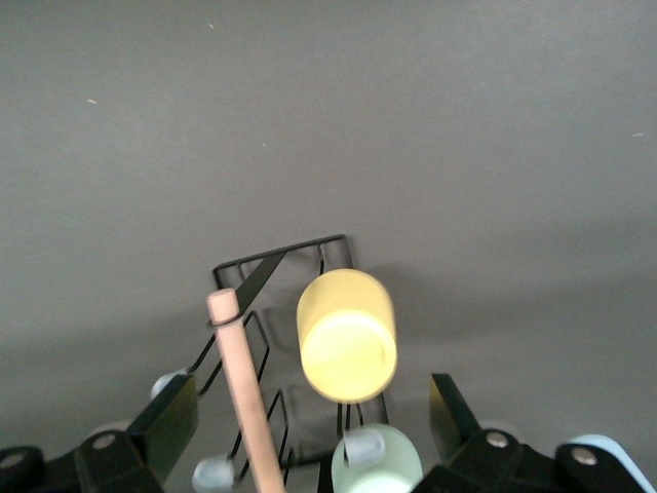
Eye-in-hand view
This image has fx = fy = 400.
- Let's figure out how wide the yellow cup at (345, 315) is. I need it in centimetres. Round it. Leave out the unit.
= 6
